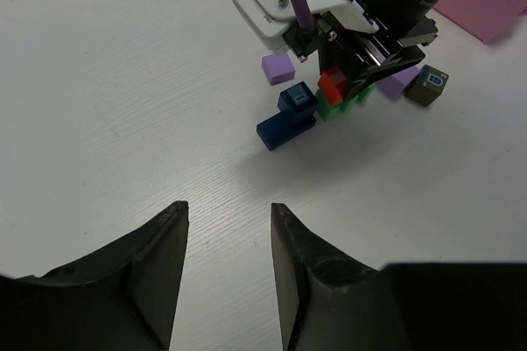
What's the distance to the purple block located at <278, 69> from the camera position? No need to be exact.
about 15in

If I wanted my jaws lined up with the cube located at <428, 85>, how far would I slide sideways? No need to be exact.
right: 8in

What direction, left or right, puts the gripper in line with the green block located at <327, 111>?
right

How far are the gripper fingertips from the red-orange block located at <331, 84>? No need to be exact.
about 9in

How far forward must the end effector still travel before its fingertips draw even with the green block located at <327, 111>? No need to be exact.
about 8in

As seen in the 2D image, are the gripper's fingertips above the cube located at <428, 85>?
no

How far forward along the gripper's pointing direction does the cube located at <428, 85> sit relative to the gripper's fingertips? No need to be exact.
about 9in

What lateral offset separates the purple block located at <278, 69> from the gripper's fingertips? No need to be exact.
right: 2in

